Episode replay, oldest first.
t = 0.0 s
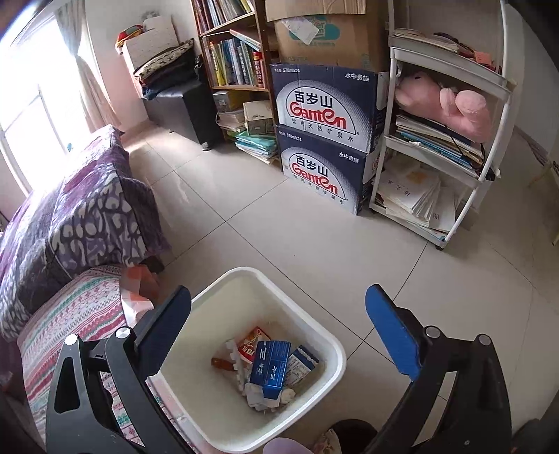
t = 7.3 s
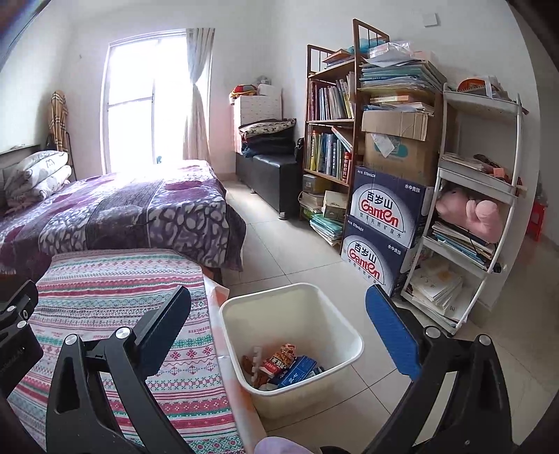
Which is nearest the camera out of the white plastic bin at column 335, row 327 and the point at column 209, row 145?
the white plastic bin at column 335, row 327
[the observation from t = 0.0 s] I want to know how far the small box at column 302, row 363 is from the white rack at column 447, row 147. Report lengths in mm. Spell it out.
six hundred four millimetres
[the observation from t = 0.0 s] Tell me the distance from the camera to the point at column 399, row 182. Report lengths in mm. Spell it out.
six hundred twenty-nine millimetres
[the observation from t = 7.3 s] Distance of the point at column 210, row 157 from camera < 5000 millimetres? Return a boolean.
true
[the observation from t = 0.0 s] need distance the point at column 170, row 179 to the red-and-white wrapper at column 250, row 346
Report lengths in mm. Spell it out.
nine hundred fifty-nine millimetres
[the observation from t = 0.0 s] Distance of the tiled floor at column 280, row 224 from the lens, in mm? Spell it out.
seven hundred forty-one millimetres
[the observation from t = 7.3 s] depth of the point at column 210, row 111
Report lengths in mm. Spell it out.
two thousand two hundred seventy-eight millimetres
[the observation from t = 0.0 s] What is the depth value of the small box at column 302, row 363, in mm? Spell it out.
three hundred seventy-five millimetres
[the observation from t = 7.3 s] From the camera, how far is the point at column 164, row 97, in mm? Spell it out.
two thousand forty-seven millimetres
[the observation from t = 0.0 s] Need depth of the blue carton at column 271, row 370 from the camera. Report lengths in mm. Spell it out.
three hundred sixty-seven millimetres
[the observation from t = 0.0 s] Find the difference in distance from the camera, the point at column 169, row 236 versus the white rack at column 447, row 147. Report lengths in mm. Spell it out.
three hundred eighty-five millimetres
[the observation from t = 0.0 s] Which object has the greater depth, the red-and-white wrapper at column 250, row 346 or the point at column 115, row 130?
the point at column 115, row 130
